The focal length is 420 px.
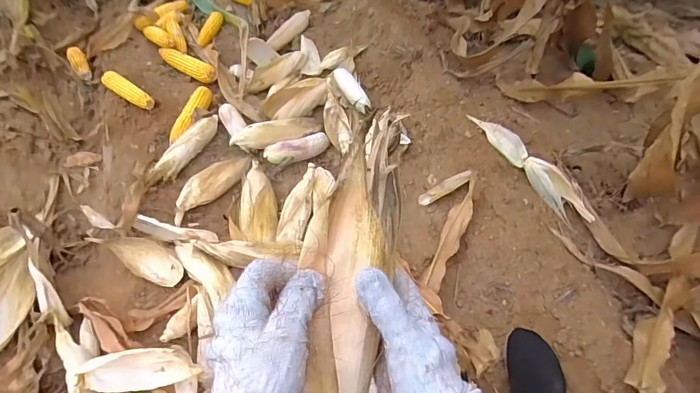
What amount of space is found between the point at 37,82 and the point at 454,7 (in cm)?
135.7

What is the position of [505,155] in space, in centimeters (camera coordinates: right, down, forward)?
(39.1, -10.3, 106.4)

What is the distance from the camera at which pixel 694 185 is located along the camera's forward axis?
1042 mm

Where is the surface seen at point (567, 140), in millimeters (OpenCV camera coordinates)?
(590, -153, 1150)

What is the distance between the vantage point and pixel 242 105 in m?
1.19

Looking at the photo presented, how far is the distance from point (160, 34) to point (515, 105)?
3.680 ft

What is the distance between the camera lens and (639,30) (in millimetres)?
1407

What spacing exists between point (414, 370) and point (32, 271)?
885mm

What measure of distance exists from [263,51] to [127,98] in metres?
0.42

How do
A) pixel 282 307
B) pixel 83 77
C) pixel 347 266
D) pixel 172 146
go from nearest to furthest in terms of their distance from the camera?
pixel 282 307 < pixel 347 266 < pixel 172 146 < pixel 83 77

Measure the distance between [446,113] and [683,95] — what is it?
49.8cm

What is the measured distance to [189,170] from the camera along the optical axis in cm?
110.6

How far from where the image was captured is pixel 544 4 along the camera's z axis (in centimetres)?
102.8

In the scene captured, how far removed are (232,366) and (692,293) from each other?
0.99 metres

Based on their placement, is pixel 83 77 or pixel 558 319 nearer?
pixel 558 319

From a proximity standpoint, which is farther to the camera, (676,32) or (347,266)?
(676,32)

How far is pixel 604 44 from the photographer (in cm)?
112.3

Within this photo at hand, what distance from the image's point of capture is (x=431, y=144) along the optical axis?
3.618ft

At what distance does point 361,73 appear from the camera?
51.07 inches

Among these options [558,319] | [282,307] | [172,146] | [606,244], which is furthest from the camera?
[172,146]

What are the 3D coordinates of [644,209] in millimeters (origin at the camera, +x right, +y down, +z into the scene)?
(727, 32, 1047)

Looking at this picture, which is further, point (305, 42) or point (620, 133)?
point (305, 42)

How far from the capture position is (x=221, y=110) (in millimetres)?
1178
